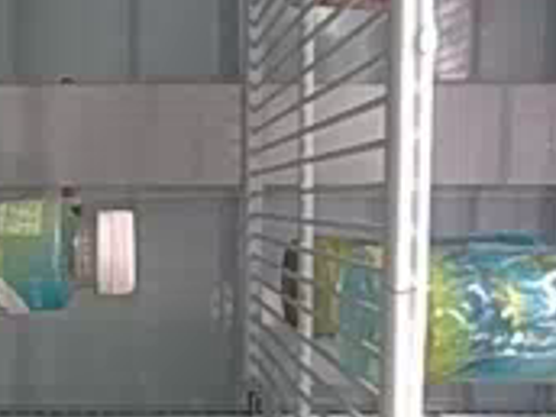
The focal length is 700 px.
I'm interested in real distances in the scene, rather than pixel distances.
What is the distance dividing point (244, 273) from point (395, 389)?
33.7 centimetres

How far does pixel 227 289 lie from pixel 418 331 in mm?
345

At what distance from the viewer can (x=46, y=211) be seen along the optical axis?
1.011 feet

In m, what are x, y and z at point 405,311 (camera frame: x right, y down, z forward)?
(0.044, 0.038, 0.267)

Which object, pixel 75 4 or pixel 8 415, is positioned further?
pixel 75 4

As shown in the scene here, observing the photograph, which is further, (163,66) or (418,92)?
(163,66)

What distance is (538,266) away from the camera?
343 millimetres

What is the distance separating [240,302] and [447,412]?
0.19 meters

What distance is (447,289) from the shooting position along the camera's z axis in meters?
0.32

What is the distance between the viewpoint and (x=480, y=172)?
630mm

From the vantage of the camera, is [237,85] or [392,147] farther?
[237,85]

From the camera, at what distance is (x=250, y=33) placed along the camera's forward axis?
586mm

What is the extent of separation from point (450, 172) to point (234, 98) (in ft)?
0.62

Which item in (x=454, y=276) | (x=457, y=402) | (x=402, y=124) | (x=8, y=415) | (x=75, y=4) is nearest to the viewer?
(x=402, y=124)

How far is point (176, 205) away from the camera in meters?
0.59

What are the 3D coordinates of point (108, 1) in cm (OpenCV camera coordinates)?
(-14.2, -17.3, 58.1)

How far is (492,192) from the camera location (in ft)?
2.15

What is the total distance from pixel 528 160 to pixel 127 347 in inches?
14.49

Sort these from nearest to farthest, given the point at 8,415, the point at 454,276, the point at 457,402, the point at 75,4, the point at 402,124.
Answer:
1. the point at 402,124
2. the point at 454,276
3. the point at 8,415
4. the point at 75,4
5. the point at 457,402

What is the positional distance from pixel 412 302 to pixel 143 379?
0.37 metres

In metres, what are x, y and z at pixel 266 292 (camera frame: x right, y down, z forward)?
(-0.011, 0.070, 0.592)

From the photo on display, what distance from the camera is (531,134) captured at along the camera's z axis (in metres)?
0.64

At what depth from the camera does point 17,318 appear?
561mm
